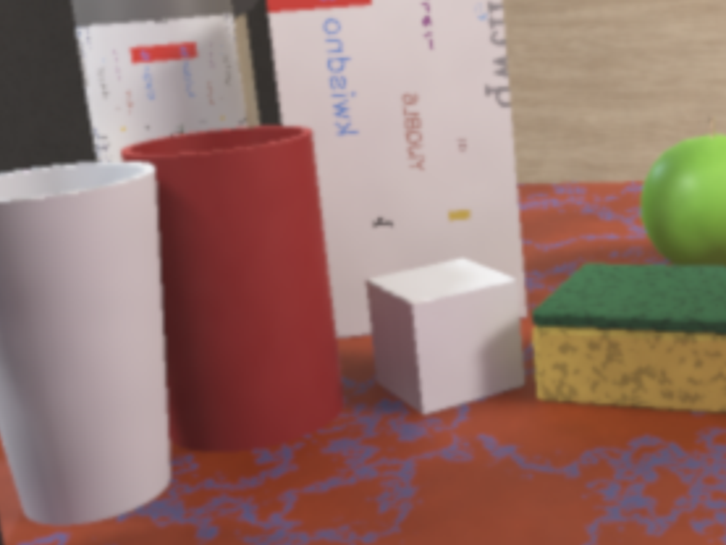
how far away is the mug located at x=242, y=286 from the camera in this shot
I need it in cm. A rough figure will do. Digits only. 39
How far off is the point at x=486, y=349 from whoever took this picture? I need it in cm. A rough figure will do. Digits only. 42
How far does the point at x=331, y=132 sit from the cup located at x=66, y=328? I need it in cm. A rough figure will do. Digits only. 18
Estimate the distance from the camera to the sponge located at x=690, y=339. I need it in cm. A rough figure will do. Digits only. 37
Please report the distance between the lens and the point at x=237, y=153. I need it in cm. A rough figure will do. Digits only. 38
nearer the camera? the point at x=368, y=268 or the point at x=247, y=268 point at x=247, y=268
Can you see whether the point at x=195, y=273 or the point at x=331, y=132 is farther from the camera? point at x=331, y=132
